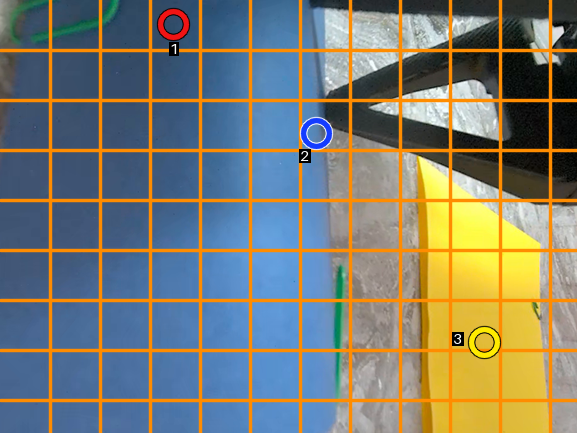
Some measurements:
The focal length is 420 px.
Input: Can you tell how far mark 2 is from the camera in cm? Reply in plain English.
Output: 9.8 cm, roughly.
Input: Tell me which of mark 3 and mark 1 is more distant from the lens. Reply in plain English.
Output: Mark 3 sits farther back.
